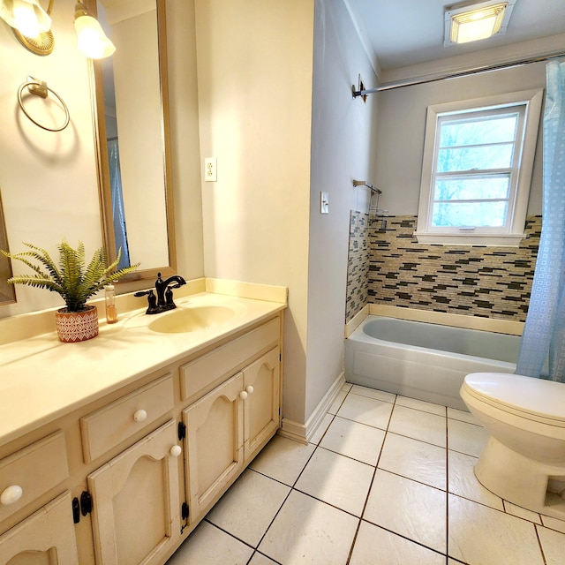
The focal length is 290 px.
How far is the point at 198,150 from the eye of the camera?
5.28 ft

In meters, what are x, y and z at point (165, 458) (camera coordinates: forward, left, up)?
(0.90, 0.36, -0.54)

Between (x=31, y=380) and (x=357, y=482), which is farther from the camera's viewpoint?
(x=357, y=482)

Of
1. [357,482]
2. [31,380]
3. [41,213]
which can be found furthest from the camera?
[357,482]

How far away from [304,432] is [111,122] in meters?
1.72

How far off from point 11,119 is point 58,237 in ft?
1.24

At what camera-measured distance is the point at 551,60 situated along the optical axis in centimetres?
167

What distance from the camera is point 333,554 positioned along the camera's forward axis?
105cm

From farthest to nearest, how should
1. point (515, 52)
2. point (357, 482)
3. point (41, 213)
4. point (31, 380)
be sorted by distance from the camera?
point (515, 52) > point (357, 482) > point (41, 213) > point (31, 380)

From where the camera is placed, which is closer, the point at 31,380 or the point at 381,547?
the point at 31,380

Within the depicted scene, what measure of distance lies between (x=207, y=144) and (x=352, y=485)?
1828 millimetres

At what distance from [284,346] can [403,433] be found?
86 centimetres

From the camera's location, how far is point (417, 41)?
81.6 inches

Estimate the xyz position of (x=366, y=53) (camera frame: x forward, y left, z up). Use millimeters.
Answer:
(2084, -597, 1622)

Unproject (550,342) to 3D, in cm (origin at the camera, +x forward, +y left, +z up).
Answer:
(154, -140, -31)

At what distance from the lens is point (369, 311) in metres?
2.79

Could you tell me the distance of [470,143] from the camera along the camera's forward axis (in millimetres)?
2371

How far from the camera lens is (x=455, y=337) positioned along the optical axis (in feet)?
8.04

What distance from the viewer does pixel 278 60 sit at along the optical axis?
1345 millimetres

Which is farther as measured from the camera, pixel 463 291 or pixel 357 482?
pixel 463 291

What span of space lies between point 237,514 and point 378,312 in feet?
6.60

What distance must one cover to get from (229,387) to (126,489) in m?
0.43

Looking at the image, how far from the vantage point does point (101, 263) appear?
108cm
